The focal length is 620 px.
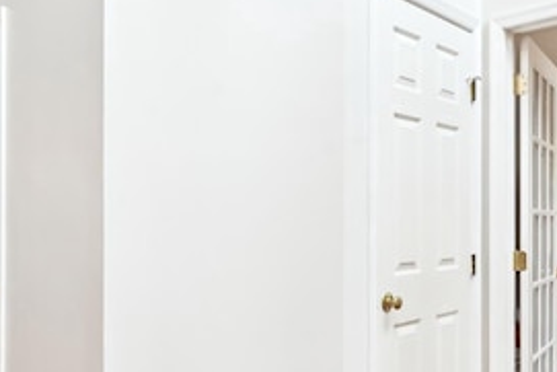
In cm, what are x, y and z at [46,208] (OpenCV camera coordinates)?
(-83, 9, 227)

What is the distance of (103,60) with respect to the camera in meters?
1.99

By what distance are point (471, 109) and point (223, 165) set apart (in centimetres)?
119

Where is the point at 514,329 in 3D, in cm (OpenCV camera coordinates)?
(103, 63, 260)

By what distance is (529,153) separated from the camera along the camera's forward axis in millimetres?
2689

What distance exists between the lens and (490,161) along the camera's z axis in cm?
258

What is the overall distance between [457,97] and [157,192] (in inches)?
50.7

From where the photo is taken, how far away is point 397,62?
2.24 meters

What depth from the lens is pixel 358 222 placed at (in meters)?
2.00

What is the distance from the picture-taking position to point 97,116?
2010 mm

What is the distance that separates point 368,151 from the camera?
81.5 inches

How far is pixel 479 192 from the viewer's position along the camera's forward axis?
259 centimetres

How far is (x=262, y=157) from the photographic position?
1.97 metres

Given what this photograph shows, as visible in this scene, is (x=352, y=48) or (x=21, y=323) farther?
(x=21, y=323)

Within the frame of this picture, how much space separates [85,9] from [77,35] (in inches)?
3.9

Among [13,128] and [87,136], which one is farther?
[13,128]

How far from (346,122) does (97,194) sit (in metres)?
0.82

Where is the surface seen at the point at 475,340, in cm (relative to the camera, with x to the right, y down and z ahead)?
(84, 65, 254)

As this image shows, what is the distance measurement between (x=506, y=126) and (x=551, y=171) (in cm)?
73

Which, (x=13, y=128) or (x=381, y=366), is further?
(x=13, y=128)

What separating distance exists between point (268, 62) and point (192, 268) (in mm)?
688
